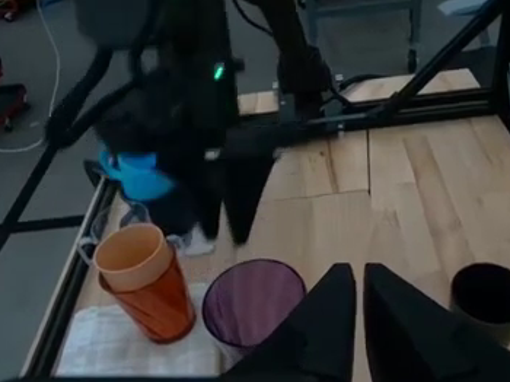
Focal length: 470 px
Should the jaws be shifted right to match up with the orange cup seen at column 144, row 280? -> Nope.
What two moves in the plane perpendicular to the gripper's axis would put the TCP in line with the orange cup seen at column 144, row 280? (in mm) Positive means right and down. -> [-201, 189]
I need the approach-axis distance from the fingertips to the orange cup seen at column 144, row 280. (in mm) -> 350
